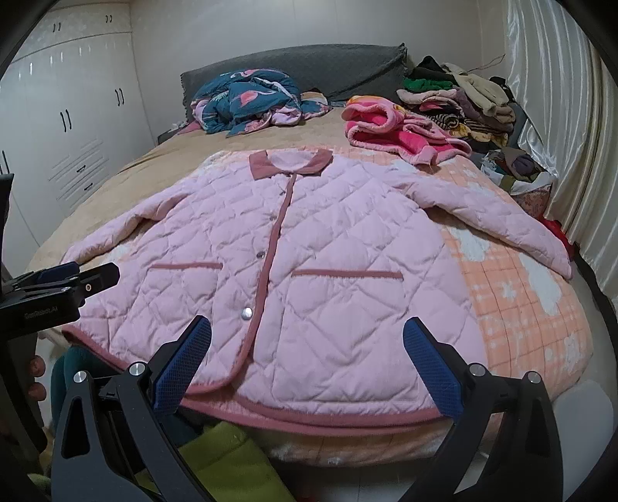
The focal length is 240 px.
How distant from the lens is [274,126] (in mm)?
1212

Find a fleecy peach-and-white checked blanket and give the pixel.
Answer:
(521,293)

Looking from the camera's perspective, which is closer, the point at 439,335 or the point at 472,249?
the point at 439,335

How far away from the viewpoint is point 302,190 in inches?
19.64

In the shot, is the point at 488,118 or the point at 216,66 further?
the point at 216,66

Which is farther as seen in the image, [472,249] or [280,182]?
[280,182]

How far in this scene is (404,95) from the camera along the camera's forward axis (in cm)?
151.9

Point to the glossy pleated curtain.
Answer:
(559, 115)

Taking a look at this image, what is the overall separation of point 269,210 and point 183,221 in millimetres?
186

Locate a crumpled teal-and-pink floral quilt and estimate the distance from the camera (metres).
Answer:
(251, 96), 1.140 metres

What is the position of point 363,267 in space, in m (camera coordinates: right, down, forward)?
(0.073, 0.018, 0.303)

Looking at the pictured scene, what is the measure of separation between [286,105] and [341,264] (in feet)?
3.922

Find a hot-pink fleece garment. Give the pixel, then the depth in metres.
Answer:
(390,131), 0.757 metres

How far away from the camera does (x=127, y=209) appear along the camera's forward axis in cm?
63.0

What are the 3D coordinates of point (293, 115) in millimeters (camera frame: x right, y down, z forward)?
(-77, -757, 1138)

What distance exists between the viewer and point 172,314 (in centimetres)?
26.8

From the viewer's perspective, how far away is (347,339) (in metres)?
0.231

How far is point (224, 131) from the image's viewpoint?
4.382 feet

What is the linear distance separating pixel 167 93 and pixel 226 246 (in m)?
2.852

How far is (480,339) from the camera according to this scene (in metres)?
0.200

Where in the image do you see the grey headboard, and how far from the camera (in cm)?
(309, 69), 163.1 cm

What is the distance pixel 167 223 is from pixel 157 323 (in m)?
0.255
